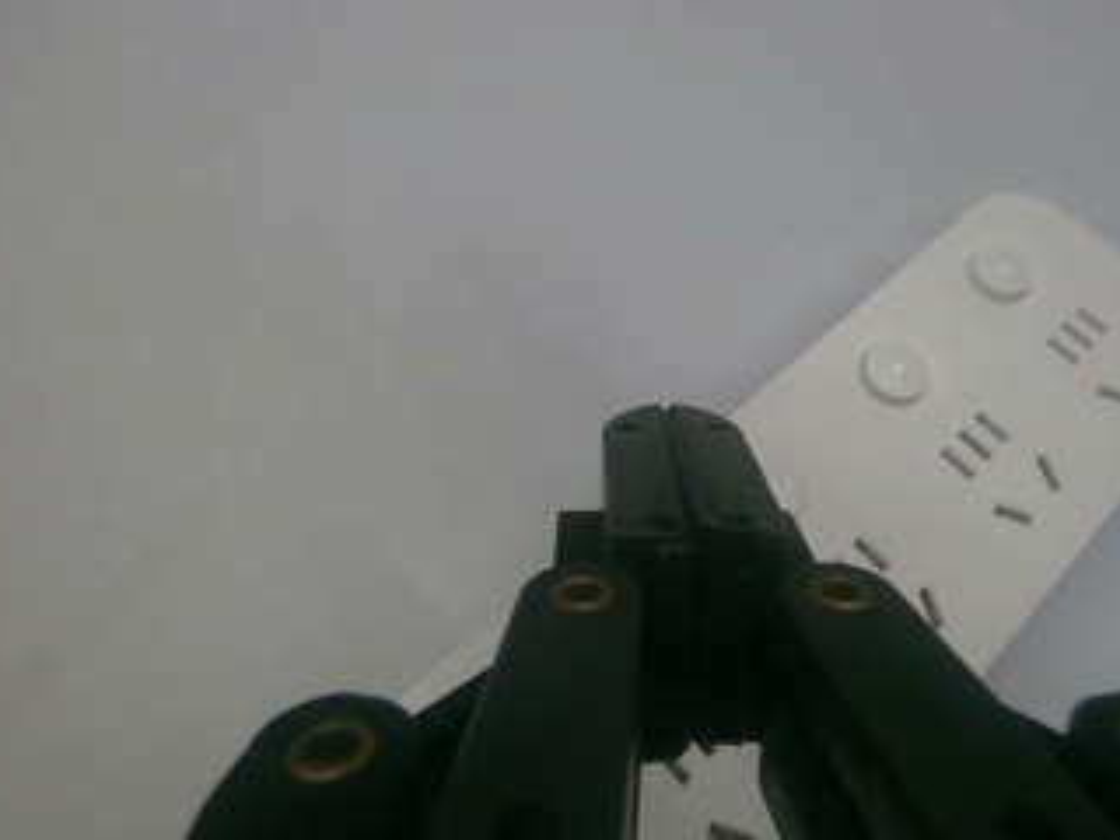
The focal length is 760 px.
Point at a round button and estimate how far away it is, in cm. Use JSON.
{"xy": [897, 372], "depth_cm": 16.0}
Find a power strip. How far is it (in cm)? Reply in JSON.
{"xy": [964, 428], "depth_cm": 15.6}
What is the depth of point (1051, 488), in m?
0.152
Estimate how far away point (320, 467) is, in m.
0.174
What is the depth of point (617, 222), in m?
0.212
